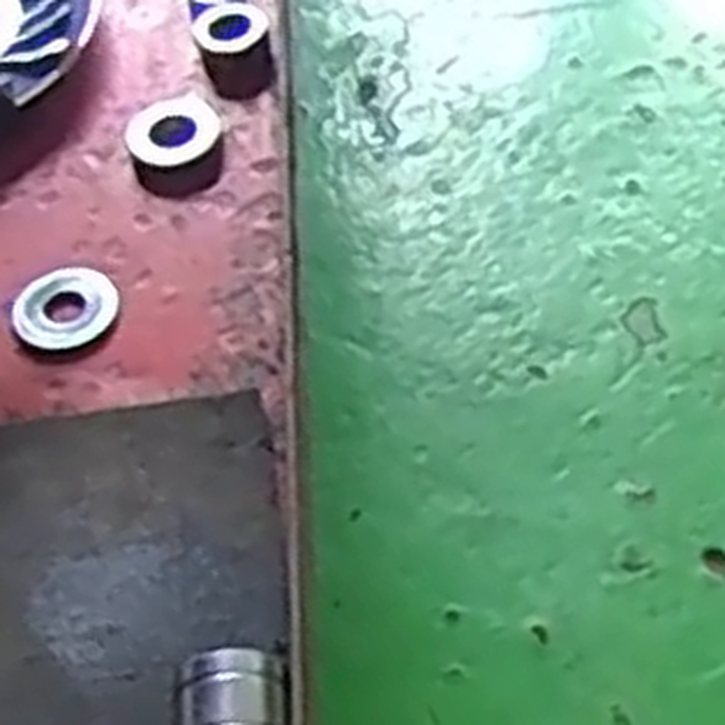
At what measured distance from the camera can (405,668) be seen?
0.527 meters

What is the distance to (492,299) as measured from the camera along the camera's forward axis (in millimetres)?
621

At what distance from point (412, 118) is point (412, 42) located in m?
0.052

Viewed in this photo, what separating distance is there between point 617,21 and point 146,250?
33.5 centimetres

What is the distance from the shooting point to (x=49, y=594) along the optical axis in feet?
1.238

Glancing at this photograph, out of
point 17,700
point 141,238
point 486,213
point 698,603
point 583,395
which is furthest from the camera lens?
point 486,213

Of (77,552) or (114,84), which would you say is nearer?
(77,552)

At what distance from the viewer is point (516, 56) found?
0.712 metres

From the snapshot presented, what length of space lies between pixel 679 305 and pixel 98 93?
9.45 inches

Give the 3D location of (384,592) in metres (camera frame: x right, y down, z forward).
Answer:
(0.007, 0.078, 0.547)

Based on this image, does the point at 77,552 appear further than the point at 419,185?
No

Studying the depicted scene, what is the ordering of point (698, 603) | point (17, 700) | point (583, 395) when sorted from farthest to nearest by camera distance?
point (583, 395), point (698, 603), point (17, 700)

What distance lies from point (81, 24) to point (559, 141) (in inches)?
9.48

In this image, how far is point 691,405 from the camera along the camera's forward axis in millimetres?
581

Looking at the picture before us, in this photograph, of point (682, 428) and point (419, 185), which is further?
point (419, 185)

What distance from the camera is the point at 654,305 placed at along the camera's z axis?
0.611 meters

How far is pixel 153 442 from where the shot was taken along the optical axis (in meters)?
0.412

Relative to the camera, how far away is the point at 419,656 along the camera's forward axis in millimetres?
530

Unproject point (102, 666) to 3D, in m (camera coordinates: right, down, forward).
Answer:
(-0.059, 0.068, 0.365)

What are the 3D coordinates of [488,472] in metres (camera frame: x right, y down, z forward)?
(0.045, 0.039, 0.570)

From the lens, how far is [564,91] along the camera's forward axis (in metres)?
0.692

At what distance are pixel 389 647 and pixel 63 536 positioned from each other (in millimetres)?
171

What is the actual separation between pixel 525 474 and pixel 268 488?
18.8cm
